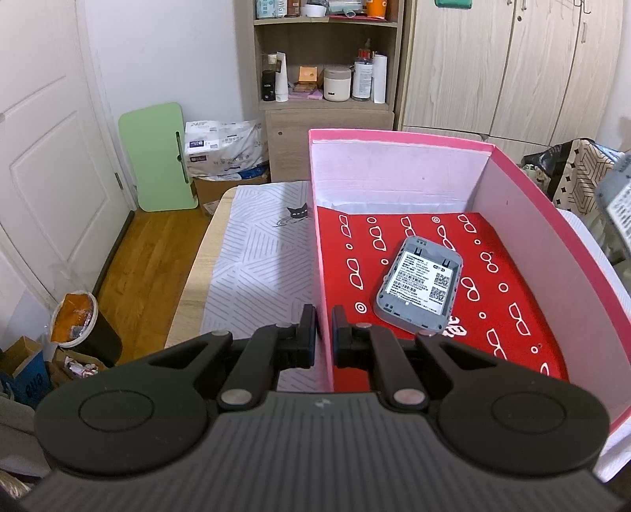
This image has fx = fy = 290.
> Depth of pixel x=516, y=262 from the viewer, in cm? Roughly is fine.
Somewhere near 25 centimeters.
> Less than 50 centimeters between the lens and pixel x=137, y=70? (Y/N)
N
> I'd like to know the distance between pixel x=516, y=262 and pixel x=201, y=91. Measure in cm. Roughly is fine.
Straight line: 137 centimeters.
